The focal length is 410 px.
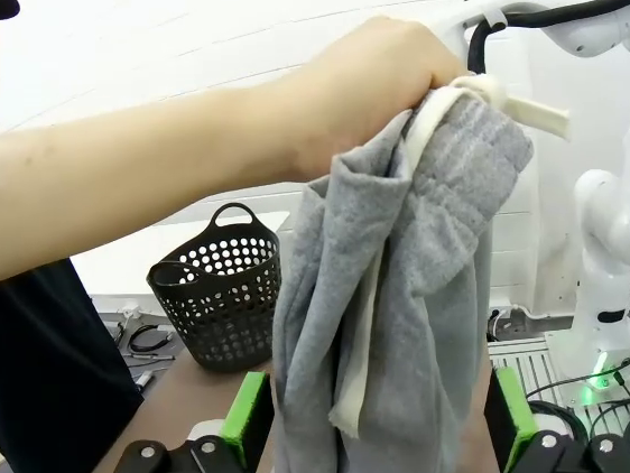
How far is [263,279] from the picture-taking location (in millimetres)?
675

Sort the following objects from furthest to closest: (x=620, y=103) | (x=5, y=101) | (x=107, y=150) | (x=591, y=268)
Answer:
1. (x=5, y=101)
2. (x=620, y=103)
3. (x=591, y=268)
4. (x=107, y=150)

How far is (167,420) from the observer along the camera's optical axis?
0.592 meters

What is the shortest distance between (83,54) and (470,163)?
7.871ft

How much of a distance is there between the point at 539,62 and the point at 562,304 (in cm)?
121.0

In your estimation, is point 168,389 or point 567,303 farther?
point 567,303

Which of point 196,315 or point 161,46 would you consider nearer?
point 196,315

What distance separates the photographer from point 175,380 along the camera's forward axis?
27.09 inches

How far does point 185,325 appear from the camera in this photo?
64.7 cm

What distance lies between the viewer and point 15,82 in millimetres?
2008

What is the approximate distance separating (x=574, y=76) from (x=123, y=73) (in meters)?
2.165

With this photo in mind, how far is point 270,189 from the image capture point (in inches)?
74.90

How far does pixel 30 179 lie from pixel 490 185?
0.206 meters

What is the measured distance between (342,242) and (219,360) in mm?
620

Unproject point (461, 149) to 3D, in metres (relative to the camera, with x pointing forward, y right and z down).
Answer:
(0.133, 0.051, -0.030)

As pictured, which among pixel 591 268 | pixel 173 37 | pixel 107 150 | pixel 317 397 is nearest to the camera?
pixel 317 397

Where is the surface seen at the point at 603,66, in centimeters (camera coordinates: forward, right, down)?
(131.8, 124.0, -73.7)

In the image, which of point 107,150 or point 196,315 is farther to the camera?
point 196,315

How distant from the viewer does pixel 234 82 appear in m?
1.777

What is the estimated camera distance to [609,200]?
1.722 ft

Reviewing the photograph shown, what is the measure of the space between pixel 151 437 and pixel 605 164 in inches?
76.56

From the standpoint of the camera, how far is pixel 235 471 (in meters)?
0.083

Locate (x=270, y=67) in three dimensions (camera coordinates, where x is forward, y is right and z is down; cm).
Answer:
(172.1, -19.8, -76.3)
